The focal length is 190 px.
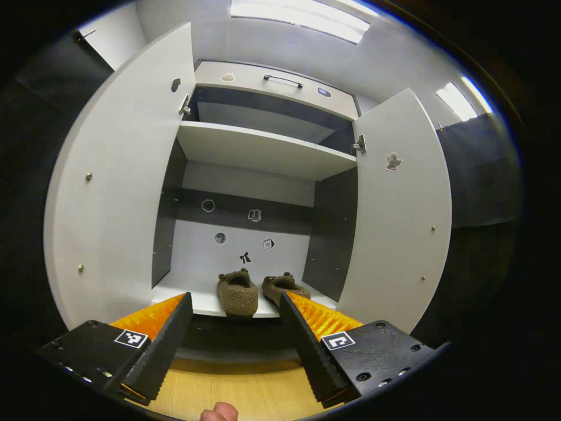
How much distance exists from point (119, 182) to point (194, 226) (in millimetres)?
453

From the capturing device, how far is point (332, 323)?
9.4cm

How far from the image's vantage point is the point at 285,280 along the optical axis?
0.430 metres

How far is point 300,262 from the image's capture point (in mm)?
699

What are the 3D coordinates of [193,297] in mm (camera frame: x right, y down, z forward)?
(-202, 244, 375)

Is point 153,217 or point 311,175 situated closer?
point 153,217

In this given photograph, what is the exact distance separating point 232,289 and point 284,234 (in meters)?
0.381

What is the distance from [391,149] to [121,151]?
0.461 meters

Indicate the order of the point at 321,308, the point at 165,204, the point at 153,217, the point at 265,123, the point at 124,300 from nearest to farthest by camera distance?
the point at 321,308
the point at 124,300
the point at 153,217
the point at 165,204
the point at 265,123

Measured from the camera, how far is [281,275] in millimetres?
672

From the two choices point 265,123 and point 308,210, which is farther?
point 308,210

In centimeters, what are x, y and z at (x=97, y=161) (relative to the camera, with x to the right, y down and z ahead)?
(-15.2, -5.1, 9.6)

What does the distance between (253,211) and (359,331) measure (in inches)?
23.26

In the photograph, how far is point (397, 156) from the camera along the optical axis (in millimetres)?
318

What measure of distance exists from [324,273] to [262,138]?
470mm

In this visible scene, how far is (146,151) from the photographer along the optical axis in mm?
200

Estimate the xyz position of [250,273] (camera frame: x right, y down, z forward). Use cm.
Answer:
(-10.0, 25.8, 63.5)

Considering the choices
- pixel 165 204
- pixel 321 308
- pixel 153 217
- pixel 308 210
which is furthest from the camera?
pixel 308 210

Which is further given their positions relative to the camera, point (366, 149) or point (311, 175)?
point (311, 175)

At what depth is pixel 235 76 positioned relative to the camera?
1.224 ft

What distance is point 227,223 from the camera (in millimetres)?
612

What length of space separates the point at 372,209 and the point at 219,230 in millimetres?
474

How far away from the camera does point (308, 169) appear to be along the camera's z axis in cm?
57.3
